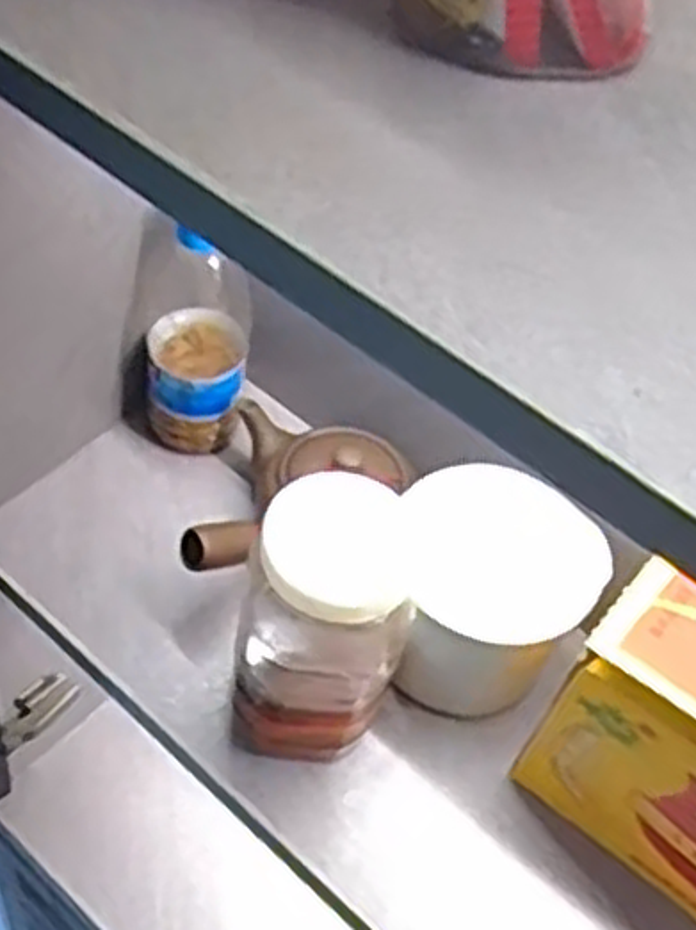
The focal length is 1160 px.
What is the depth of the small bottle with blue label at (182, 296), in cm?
71.7
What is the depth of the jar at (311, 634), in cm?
58.8
